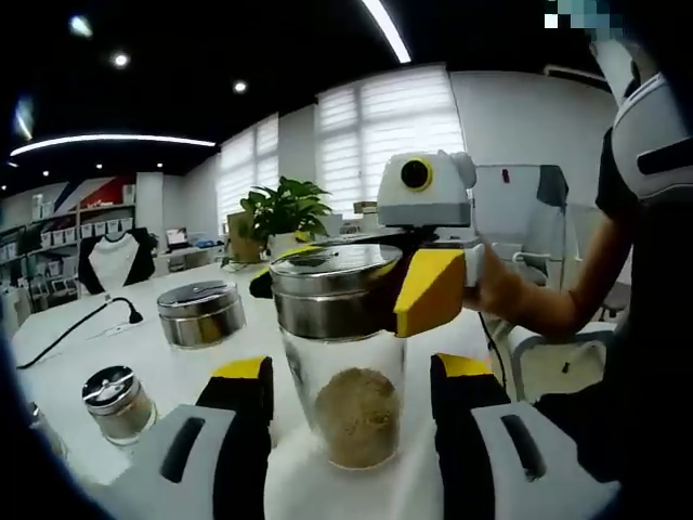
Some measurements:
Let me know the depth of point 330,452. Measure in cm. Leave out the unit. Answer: 9.1
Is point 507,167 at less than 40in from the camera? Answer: No
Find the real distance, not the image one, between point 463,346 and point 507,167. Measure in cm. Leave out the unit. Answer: 193.7
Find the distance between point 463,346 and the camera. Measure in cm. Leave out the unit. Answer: 24.1
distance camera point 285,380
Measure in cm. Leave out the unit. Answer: 20.5
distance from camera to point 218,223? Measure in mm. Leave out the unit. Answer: 3698
